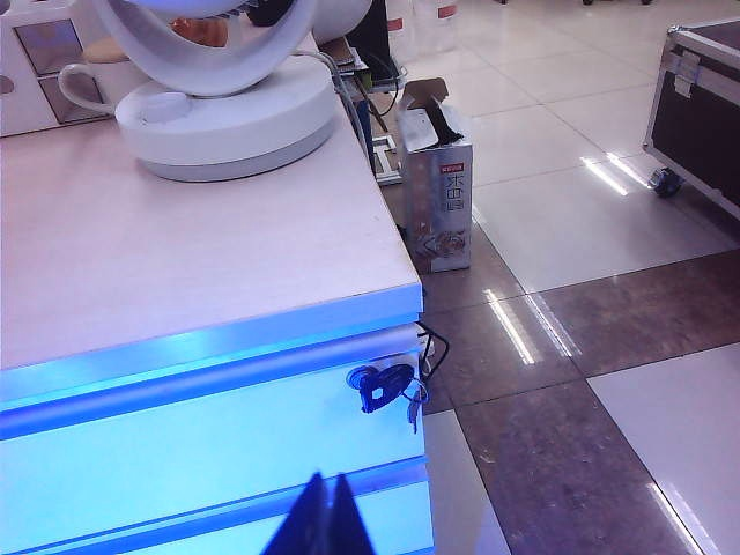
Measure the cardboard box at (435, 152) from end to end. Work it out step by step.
Physical size ≈ 53.7 cm
Opposite edges: (430, 80), (445, 269)
Size in the image = √((445 − 430)² + (269 − 80)²) = 190 px
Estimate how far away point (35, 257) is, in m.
0.394
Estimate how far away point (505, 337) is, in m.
1.319
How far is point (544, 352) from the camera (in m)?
1.269
